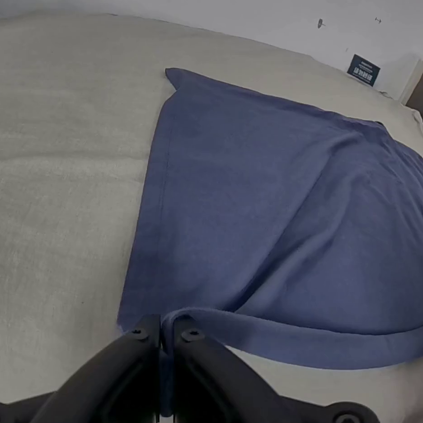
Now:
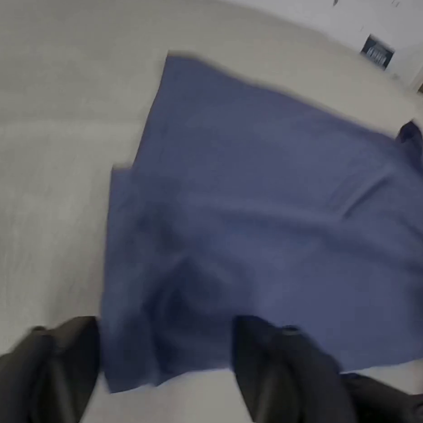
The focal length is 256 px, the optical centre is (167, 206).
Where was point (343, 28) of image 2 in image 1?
[328, 51]
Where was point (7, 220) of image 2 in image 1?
[8, 246]
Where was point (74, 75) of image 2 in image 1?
[68, 113]
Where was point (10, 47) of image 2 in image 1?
[9, 84]
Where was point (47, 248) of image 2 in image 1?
[44, 271]
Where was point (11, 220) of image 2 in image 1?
[12, 246]
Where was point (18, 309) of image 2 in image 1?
[17, 324]
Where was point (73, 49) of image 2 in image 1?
[68, 87]
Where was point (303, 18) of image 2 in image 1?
[290, 43]
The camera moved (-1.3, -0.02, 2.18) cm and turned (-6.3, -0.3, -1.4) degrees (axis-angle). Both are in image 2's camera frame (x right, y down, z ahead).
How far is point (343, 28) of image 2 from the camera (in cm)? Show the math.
Match in image 1: (328, 51)
Lens distortion: too large to triangulate
Estimated depth ≈ 75.9 cm
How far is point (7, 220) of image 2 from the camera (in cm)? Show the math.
Match in image 1: (8, 246)
Lens distortion: too large to triangulate
Estimated depth ≈ 16.3 cm
